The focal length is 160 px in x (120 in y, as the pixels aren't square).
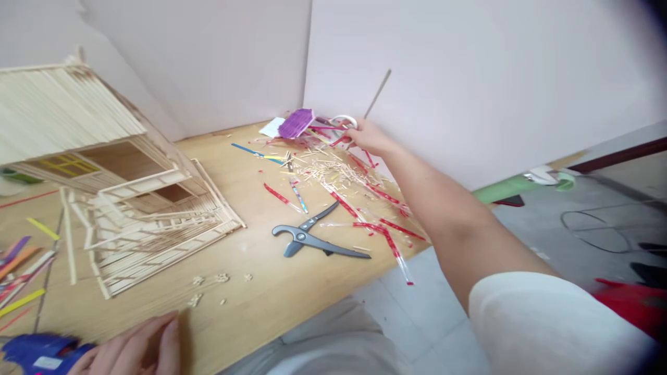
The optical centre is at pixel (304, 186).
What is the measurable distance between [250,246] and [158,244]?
15.0 centimetres

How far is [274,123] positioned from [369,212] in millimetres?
481

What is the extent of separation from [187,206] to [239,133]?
0.335m

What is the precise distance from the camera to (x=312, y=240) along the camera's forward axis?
31.6 centimetres

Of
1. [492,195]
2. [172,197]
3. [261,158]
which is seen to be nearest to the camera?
[492,195]

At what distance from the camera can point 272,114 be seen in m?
0.588

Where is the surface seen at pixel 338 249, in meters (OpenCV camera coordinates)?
(0.064, 0.157, 0.308)

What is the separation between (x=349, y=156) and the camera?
483 mm

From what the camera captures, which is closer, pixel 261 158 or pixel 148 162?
pixel 148 162

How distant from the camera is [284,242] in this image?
0.324 metres

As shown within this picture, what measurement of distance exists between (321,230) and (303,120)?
379 millimetres

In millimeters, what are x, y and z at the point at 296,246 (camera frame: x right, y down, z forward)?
(-15, 150, 311)

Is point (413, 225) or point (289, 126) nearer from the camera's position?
point (413, 225)

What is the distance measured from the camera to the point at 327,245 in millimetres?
310

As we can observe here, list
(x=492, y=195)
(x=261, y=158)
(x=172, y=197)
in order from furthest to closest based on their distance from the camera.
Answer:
(x=261, y=158) > (x=172, y=197) > (x=492, y=195)

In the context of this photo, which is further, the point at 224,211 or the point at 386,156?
the point at 224,211

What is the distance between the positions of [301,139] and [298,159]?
0.109 meters

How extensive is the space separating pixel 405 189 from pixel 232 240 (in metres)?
0.352

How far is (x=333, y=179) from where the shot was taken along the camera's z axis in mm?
428

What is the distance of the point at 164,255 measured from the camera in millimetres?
298

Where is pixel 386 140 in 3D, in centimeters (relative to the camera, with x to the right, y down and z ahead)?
(15.4, -11.5, 30.4)

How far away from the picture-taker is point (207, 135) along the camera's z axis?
507 millimetres

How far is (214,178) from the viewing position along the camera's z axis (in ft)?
1.367
